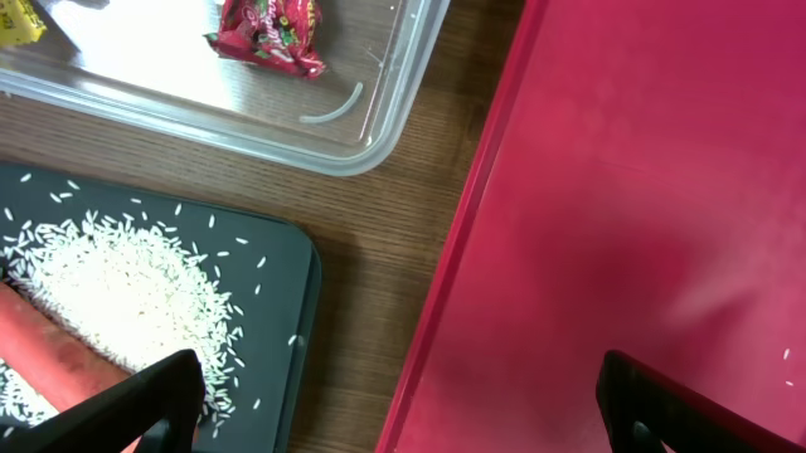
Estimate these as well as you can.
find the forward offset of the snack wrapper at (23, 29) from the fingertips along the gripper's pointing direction ~14.0 cm
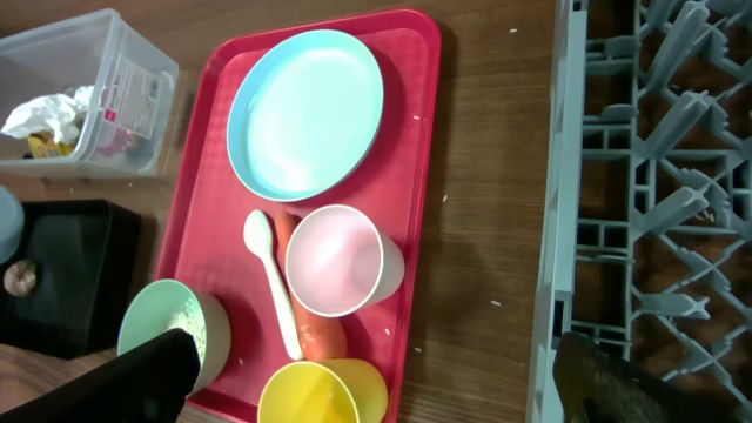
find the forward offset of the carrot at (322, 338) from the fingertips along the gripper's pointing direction ~16.3 cm
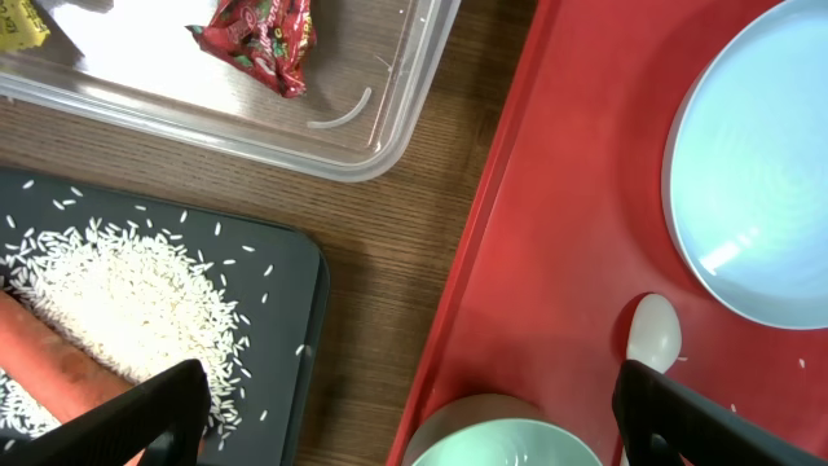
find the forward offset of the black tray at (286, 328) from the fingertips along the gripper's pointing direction ~11.7 cm
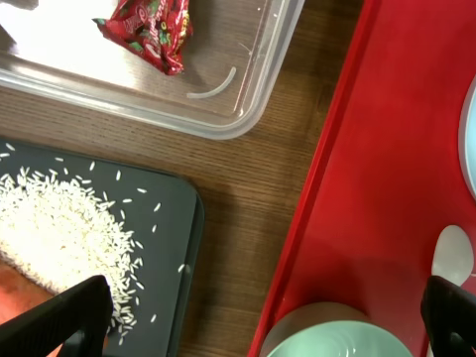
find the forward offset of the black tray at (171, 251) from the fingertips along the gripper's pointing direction ~11.7 cm
